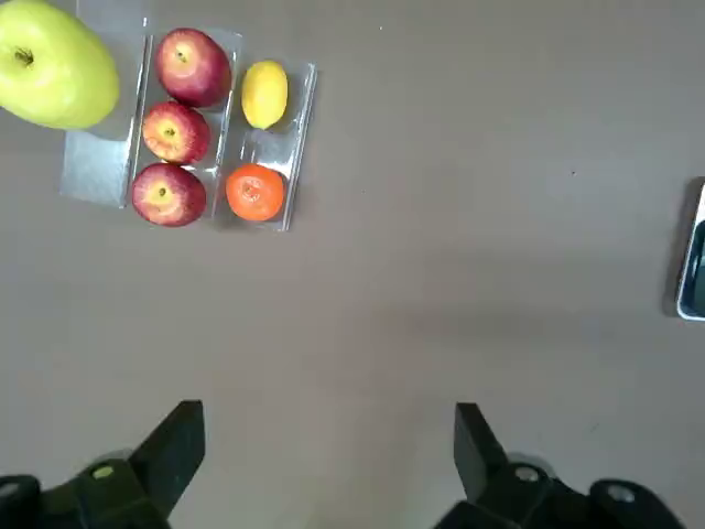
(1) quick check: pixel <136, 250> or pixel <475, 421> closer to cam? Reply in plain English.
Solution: Of pixel <475, 421> and pixel <136, 250>, the one nearer the lens is pixel <475, 421>.
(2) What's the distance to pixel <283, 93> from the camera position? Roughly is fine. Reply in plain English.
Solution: The depth at pixel <283, 93> is 54 cm.
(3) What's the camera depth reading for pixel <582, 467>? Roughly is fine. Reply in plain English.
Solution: The range from the camera to pixel <582, 467> is 67 cm.
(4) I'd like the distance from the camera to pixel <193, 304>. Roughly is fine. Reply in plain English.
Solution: The range from the camera to pixel <193, 304> is 66 cm.
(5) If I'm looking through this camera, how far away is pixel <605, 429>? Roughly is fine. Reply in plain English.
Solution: The image puts pixel <605, 429> at a depth of 66 cm.
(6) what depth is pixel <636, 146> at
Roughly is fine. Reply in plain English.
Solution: Pixel <636, 146> lies at roughly 60 cm from the camera.
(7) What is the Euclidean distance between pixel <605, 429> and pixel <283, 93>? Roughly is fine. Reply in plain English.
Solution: Taking depth into account, pixel <605, 429> and pixel <283, 93> are 69 cm apart.
